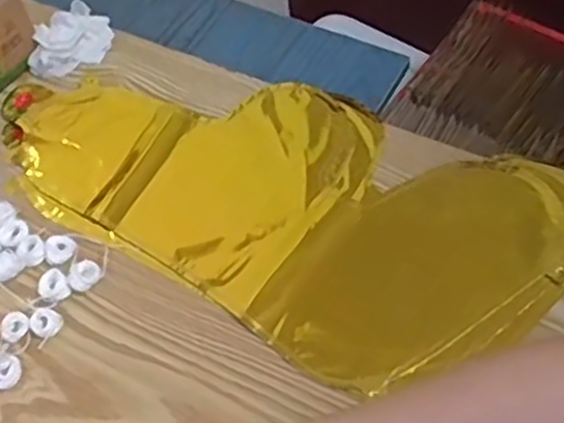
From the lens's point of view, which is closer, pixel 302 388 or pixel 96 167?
pixel 302 388

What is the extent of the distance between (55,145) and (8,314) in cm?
15.6

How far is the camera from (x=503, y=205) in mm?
527

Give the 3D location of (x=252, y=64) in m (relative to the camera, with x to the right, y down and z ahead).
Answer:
(-0.030, -0.147, 0.742)

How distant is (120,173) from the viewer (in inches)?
23.00

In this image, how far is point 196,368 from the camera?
0.488m

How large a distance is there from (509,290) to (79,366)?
11.64 inches

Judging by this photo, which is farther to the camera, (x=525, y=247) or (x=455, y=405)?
(x=525, y=247)

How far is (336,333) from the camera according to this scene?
49.6 centimetres

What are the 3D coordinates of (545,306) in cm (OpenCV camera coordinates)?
(17.9, 6.4, 49.3)

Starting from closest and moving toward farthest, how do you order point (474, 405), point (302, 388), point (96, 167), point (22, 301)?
point (474, 405) < point (302, 388) < point (22, 301) < point (96, 167)

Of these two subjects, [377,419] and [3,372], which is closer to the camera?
[377,419]

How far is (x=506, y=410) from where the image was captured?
15.77 inches

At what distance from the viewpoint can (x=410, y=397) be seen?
415mm

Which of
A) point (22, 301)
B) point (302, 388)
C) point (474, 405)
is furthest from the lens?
point (22, 301)

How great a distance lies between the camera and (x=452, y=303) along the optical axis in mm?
498

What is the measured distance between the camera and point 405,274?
501mm

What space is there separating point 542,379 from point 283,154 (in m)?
0.266

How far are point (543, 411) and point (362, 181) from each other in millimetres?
230

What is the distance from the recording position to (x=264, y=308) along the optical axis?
50.3cm

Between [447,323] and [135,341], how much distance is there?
211 mm

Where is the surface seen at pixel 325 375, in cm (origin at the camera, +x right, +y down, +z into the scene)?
(2.8, 10.6, 47.6)

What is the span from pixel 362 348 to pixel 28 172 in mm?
299
